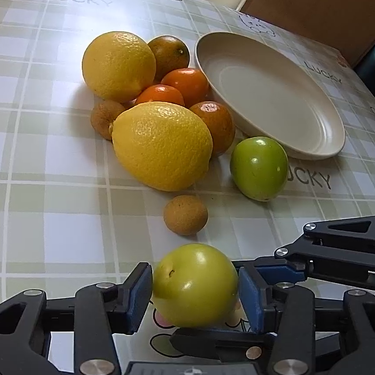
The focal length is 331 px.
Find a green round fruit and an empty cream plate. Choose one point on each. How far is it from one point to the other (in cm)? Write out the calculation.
Green round fruit: at (195, 284), depth ≈ 14.1 cm
Empty cream plate: at (324, 142), depth ≈ 34.4 cm
Gap in the image plane ≈ 17.4 cm
Depth gap = 34.4 − 14.1 = 20.3 cm
Total distance = √(gap in the image plane² + depth gap²) = √(17.4² + 20.3²) = 26.7 cm
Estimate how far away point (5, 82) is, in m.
0.214
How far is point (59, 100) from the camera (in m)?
0.228
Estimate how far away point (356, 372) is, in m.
0.054
